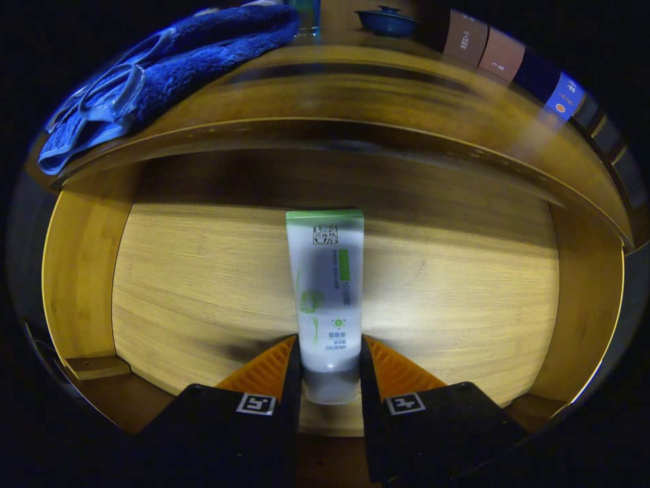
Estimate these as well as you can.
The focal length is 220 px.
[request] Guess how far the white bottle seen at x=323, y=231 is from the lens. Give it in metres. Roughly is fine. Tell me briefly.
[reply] The estimated depth of the white bottle seen at x=323, y=231 from the camera is 0.12 m.
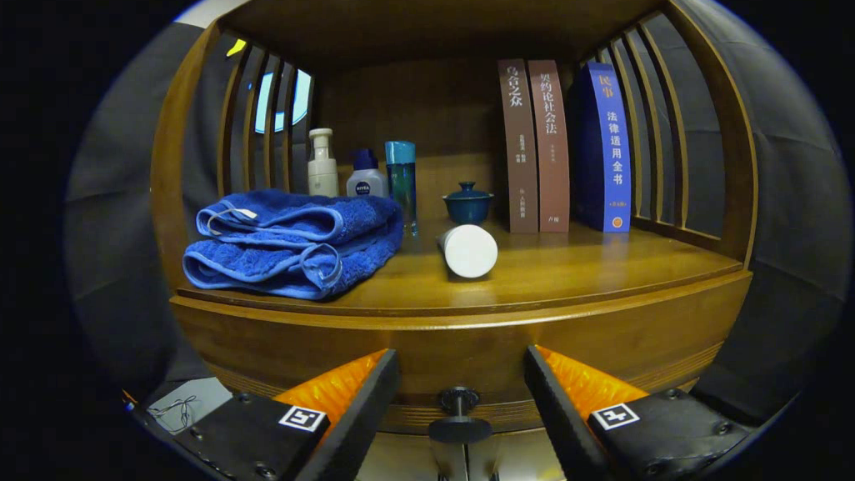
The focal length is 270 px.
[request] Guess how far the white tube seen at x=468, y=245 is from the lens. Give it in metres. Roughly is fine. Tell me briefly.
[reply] The estimated depth of the white tube seen at x=468, y=245 from the camera is 0.18 m.
